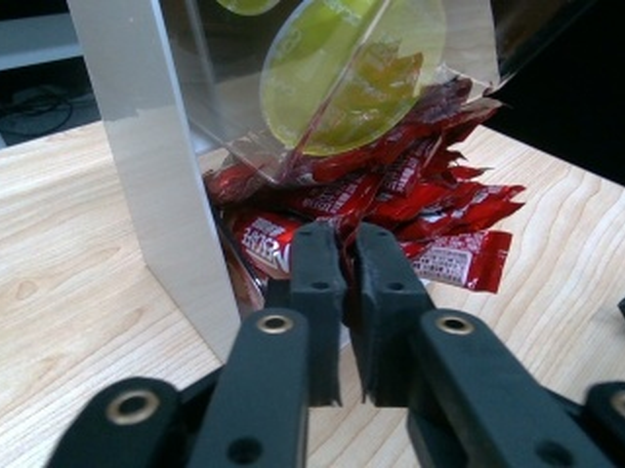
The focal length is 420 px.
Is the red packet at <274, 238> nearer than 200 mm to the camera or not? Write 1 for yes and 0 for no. 1
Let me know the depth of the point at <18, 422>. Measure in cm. 19.0 cm.
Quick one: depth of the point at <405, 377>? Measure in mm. 81 mm.
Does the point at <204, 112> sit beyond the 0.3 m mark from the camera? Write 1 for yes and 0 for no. 0
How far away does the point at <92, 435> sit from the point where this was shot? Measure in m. 0.050 m.
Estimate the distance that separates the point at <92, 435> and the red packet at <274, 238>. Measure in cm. 9.7 cm.
